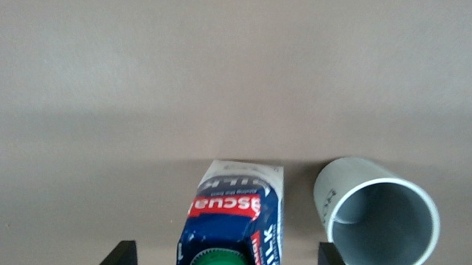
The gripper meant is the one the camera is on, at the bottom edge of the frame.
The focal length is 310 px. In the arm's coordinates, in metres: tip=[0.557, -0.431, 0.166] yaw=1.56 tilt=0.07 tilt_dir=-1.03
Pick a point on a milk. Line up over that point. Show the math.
Milk: pixel (232, 261)
Where the gripper would land: (227, 260)
Offset right in the picture ≈ 0.004 m
Offset up in the picture ≈ 0.007 m
Picture right, in the arm's axes = (cos(yaw), sin(yaw)) = (cos(1.56), sin(1.56)) = (0.011, 1.000)
Picture up, in the arm's axes = (-sin(yaw), cos(yaw)) = (-1.000, 0.011)
Move = offset right × picture right + offset up × picture up = 0.004 × (0.011, 1.000) + 0.007 × (-1.000, 0.011) = (-0.007, 0.004) m
Target = tip + move = (0.557, -0.431) + (-0.007, 0.004) = (0.550, -0.427) m
Length of the move = √((-0.007)² + 0.004²) = 0.008 m
Lined up already (within 0.02 m)? 0.008 < 0.02, so yes
